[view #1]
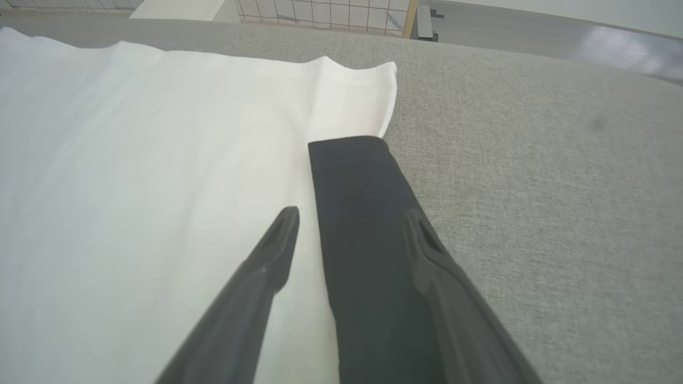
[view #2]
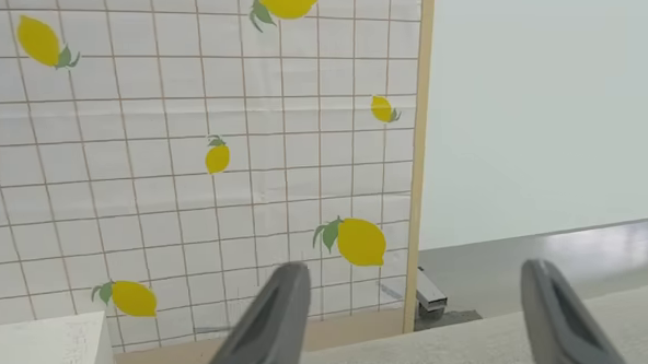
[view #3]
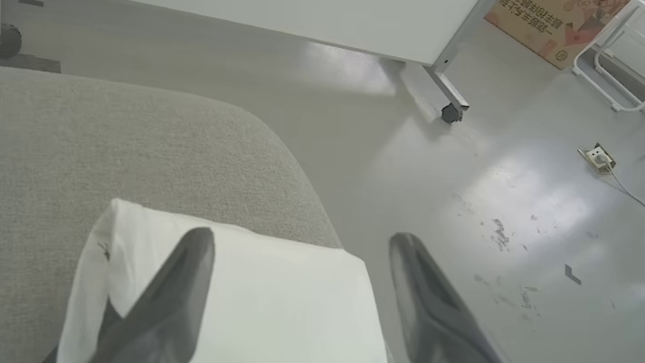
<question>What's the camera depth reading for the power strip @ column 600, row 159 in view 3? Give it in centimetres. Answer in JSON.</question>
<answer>{"result_cm": 161.8}</answer>
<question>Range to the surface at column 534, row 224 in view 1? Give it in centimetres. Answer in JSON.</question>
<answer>{"result_cm": 14.7}</answer>
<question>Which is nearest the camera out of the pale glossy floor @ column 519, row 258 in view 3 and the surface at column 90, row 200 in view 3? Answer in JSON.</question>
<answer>{"result": "surface at column 90, row 200 in view 3"}</answer>
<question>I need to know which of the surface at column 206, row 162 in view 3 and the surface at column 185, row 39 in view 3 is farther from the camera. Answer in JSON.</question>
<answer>{"result": "surface at column 185, row 39 in view 3"}</answer>
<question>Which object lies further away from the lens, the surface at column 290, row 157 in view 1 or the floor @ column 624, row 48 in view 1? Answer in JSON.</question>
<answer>{"result": "floor @ column 624, row 48 in view 1"}</answer>
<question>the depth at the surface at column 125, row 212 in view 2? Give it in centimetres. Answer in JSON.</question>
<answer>{"result_cm": 72.0}</answer>
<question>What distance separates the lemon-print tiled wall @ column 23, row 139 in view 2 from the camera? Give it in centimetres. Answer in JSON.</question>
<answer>{"result_cm": 66.8}</answer>
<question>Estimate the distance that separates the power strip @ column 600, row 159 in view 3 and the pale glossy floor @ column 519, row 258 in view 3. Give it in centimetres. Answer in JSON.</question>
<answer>{"result_cm": 82.4}</answer>
